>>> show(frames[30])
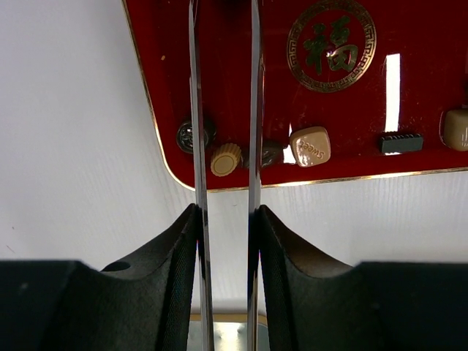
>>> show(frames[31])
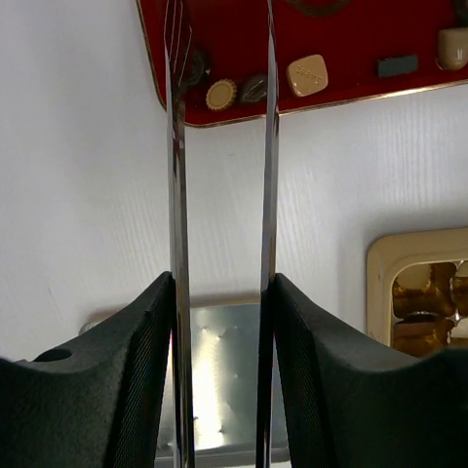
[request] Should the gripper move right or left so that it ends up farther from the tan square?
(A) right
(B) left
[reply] B
